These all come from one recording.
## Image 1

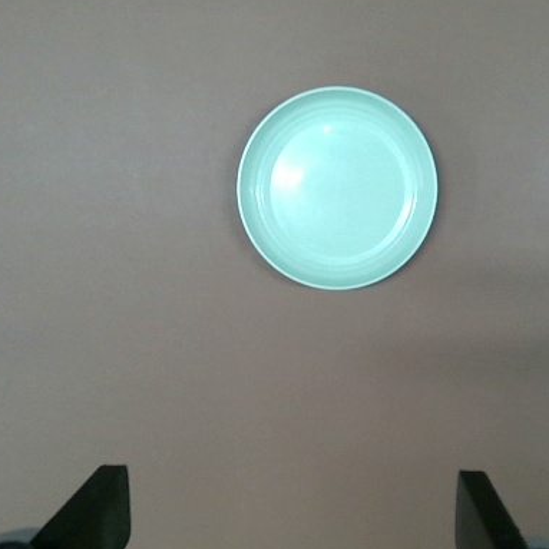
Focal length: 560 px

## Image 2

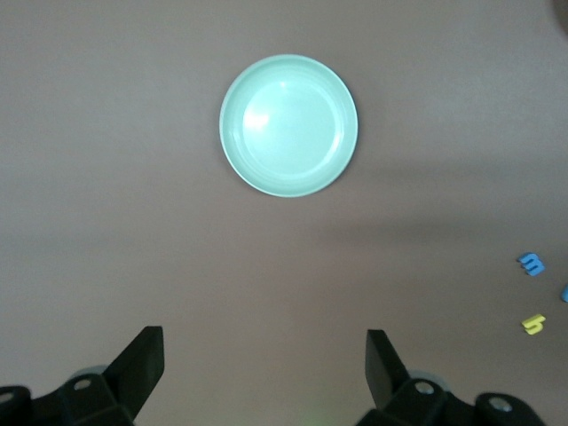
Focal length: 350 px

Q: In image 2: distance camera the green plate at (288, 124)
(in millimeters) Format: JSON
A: {"result_mm": 516}
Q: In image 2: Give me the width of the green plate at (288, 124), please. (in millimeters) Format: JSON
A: {"result_mm": 200}
